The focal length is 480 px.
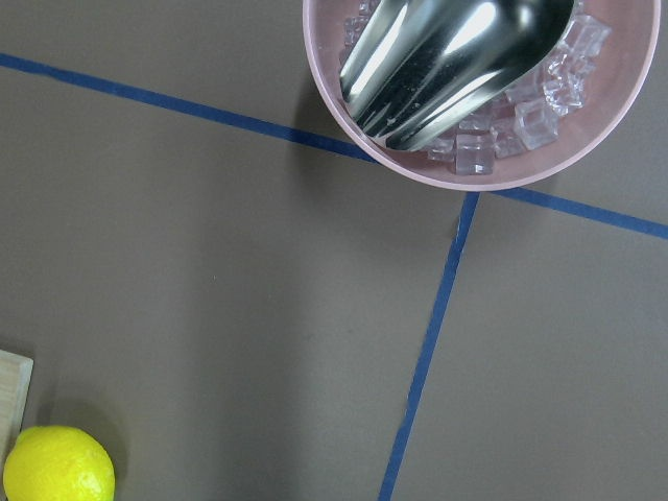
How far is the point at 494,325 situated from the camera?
38.0cm

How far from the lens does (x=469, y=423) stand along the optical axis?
1.270 ft

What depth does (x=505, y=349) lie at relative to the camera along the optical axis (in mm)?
381

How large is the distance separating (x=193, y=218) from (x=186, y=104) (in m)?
0.088

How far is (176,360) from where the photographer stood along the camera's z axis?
0.392m

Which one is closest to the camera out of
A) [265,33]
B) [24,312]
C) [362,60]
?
[362,60]

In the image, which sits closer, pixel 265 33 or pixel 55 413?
pixel 265 33

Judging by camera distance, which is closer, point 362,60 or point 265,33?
point 362,60

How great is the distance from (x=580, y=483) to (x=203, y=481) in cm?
30.8

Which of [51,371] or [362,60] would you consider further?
[51,371]

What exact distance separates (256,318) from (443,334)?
0.490 feet

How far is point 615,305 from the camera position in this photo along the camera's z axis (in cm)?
37.6

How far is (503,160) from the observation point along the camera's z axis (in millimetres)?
323

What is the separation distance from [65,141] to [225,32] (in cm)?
15.3

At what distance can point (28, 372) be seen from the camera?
1.291ft

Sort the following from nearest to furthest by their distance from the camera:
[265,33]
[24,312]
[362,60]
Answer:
1. [362,60]
2. [265,33]
3. [24,312]

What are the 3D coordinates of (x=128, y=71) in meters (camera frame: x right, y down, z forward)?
(-0.161, -0.138, 0.375)

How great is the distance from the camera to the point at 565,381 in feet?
1.252

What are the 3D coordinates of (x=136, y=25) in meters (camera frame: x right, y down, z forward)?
(-0.154, -0.173, 0.372)

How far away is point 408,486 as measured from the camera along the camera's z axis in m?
0.394

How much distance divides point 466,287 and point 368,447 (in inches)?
5.96

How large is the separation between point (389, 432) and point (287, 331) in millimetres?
117

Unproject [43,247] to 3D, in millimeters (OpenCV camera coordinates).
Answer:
(-236, -1, 389)
